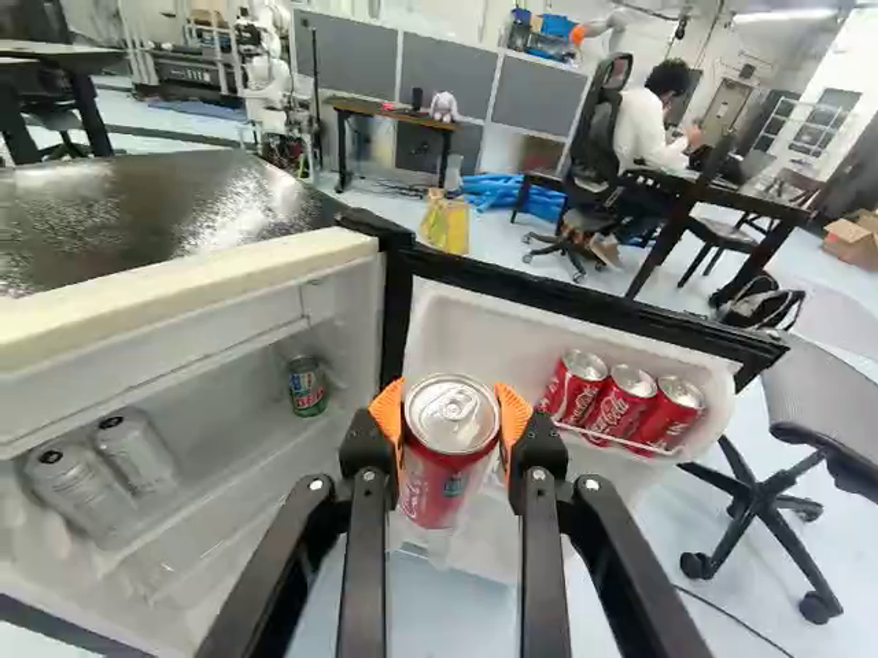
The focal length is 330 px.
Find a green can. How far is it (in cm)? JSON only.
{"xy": [306, 384], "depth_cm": 57.7}
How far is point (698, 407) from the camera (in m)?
0.36
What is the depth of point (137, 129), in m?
3.21
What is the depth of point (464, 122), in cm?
314.4
